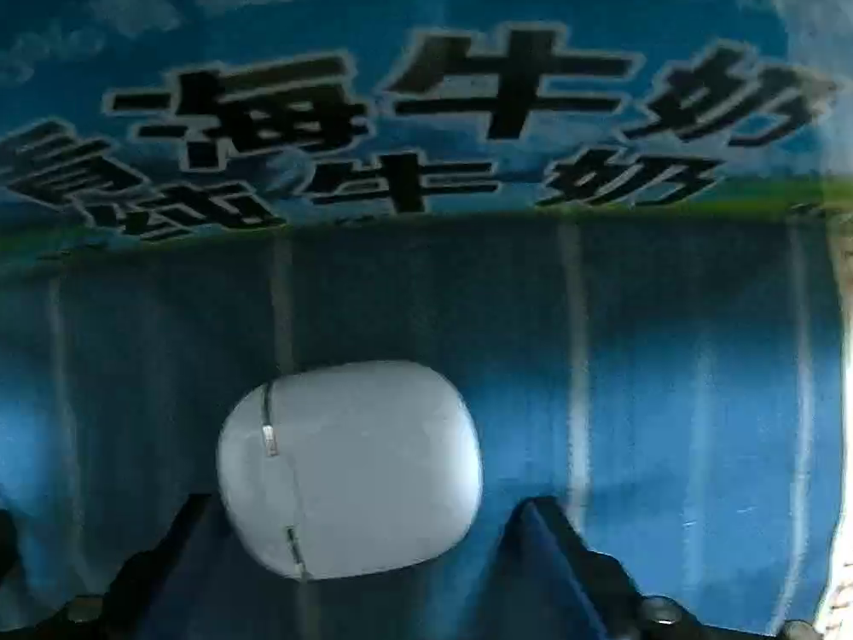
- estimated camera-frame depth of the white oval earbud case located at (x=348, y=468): 10 cm
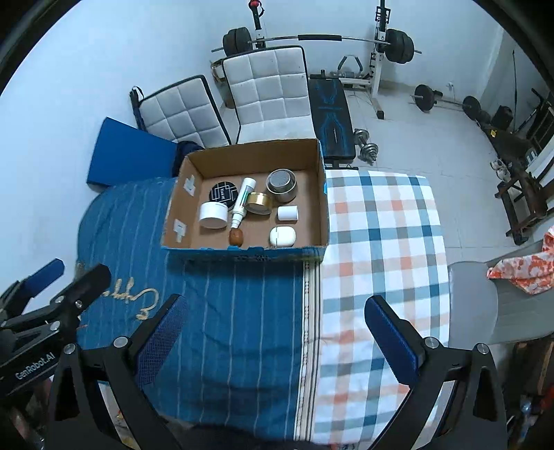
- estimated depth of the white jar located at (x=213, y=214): 44 cm
